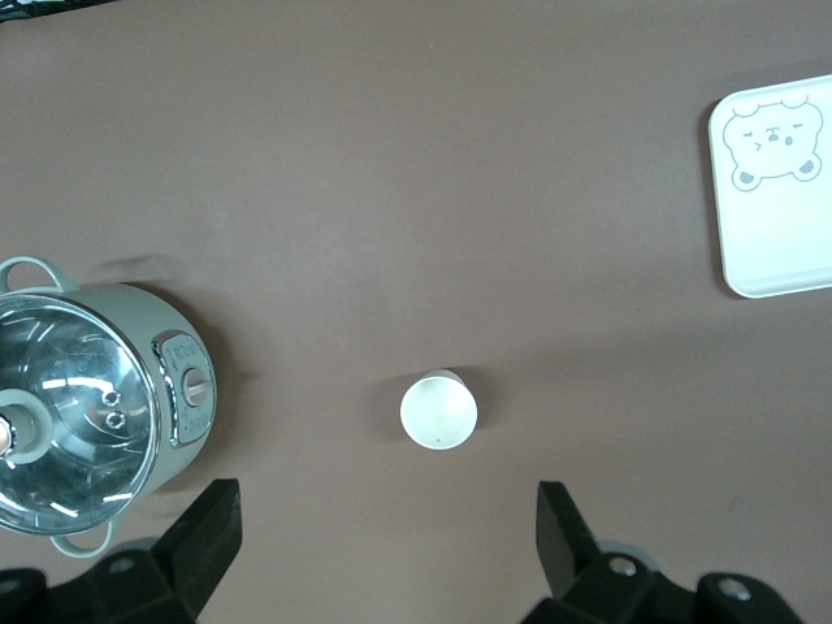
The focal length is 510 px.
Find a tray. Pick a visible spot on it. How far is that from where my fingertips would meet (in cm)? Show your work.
Where the fingertips would meet: at (388, 508), depth ≈ 16.4 cm
Tray: at (770, 133), depth ≈ 53.5 cm
Ahead = object depth - fingertip depth = 53.5 - 16.4 = 37.1 cm
Right of the fingertips ≈ 38.6 cm
Down from the fingertips ≈ -26.0 cm
Total distance = √(ahead² + right² + down²) = √(37.1² + 38.6² + (-26.0)²) = 59.5 cm
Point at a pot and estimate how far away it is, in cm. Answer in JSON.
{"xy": [108, 389], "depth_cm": 52.6}
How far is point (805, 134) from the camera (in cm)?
53.3
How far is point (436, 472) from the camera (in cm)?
60.2
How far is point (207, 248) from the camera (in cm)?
59.1
